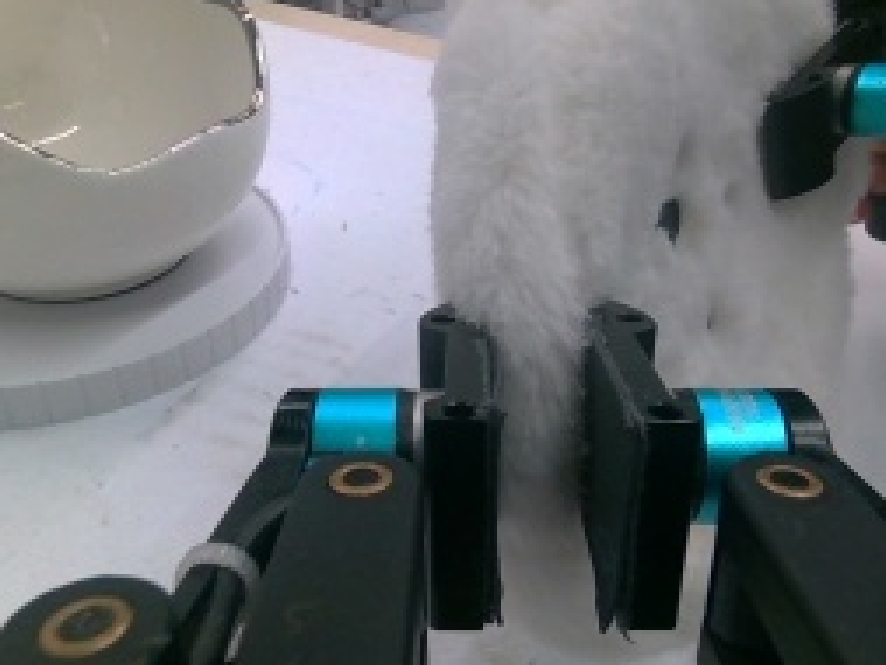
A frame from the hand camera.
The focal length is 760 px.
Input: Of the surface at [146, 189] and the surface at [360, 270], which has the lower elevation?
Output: The surface at [360, 270]
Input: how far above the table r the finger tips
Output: 3.6 inches
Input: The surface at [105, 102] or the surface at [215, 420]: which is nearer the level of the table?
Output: The surface at [215, 420]
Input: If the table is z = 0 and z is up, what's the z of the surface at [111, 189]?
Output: 2.7 inches
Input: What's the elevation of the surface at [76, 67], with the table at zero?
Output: 2.6 inches
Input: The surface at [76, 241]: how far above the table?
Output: 2.0 inches
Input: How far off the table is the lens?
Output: 6.3 inches
